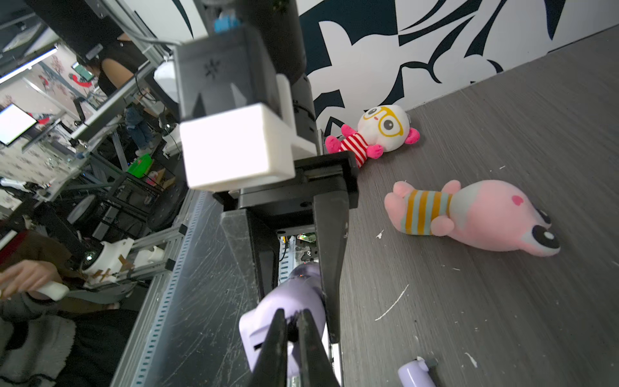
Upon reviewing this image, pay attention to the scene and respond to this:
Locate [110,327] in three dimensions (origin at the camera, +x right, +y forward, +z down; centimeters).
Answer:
(-65.1, 75.1, 43.0)

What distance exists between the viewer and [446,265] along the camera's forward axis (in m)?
0.354

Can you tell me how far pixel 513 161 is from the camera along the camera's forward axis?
1.285ft

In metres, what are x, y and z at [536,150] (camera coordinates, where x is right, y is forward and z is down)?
(0.425, 0.385, -0.074)

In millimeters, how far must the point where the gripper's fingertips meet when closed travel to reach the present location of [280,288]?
23

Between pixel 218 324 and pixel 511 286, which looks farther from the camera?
pixel 218 324

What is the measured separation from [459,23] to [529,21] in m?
0.151

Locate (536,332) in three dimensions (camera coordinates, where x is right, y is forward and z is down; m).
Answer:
(0.300, 0.272, 0.160)

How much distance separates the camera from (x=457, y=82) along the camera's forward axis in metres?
0.595

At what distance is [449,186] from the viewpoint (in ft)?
1.241

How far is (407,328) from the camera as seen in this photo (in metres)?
0.333

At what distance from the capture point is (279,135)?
0.244 ft

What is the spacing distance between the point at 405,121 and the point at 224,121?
51.9 cm

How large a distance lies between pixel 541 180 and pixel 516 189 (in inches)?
4.84

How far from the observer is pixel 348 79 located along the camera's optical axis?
602 millimetres

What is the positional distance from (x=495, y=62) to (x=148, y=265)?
1.130 metres

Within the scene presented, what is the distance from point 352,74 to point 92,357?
1.131 meters

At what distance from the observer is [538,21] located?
0.489 metres

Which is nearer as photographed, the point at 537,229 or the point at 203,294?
the point at 537,229

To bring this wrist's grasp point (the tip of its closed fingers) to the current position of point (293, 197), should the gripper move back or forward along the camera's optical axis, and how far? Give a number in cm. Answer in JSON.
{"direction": "forward", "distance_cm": 4.4}

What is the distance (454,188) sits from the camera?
369mm

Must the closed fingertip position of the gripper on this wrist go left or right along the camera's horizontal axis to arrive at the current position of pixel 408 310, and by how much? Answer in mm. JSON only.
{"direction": "right", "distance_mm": 176}

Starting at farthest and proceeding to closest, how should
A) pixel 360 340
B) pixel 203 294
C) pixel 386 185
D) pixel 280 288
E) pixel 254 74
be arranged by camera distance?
pixel 203 294 > pixel 386 185 > pixel 360 340 > pixel 280 288 > pixel 254 74

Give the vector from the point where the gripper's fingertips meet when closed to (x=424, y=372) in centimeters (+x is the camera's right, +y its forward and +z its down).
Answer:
(16.1, 18.1, 16.1)

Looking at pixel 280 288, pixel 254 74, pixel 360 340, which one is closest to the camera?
pixel 254 74

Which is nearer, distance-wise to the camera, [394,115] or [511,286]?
[511,286]

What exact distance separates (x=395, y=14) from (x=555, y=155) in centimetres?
40.5
